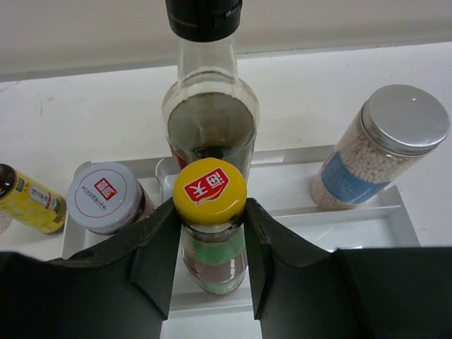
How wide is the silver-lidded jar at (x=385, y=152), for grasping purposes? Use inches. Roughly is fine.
My estimate is 2 inches.
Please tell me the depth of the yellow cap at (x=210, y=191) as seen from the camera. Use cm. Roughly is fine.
Maybe 12 centimetres.
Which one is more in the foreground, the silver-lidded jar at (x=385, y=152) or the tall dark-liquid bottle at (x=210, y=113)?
The tall dark-liquid bottle, by the look of it.
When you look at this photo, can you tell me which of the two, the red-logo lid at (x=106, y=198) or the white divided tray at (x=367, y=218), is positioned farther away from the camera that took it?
Looks like the white divided tray.
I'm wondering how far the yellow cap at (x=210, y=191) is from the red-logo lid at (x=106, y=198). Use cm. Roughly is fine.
roughly 14 centimetres
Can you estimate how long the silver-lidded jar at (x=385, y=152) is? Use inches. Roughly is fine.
Somewhere around 6 inches.
